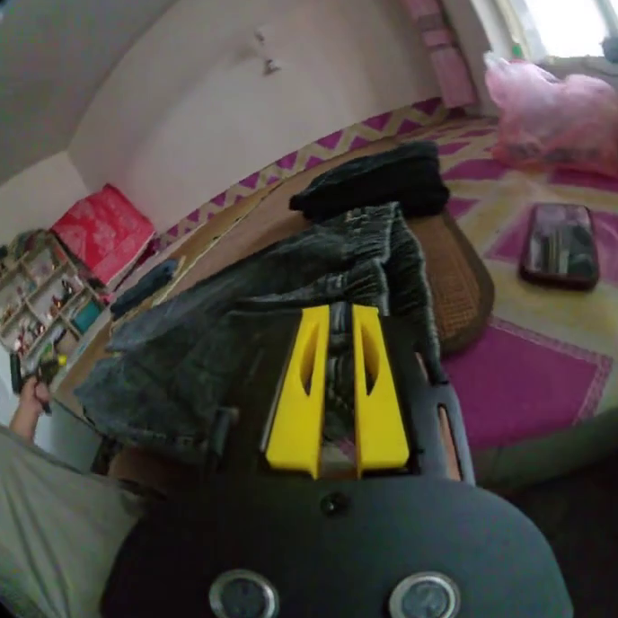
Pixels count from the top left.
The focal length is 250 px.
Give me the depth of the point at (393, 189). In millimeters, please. 542 mm
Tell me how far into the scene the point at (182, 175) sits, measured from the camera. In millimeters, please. 2580 mm
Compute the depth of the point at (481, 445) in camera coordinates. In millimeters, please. 180 mm
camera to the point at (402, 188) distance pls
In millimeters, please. 528 mm
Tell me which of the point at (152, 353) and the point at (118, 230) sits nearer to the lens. The point at (152, 353)
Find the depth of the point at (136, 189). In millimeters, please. 2786 mm
